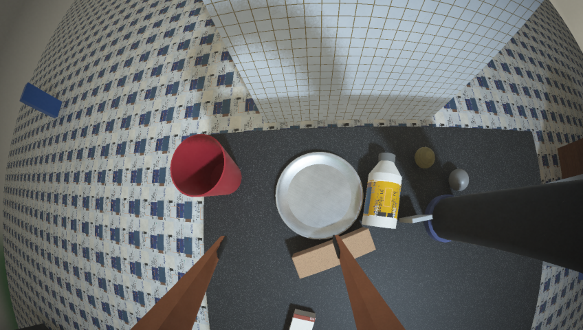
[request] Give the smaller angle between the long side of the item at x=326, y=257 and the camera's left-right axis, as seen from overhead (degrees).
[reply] About 20 deg
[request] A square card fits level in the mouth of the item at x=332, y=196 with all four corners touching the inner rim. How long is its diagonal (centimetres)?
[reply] About 15 centimeters
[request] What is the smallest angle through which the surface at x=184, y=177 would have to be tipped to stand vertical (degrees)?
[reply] About 7 deg
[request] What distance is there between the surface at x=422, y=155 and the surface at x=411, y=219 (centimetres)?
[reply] About 12 centimeters
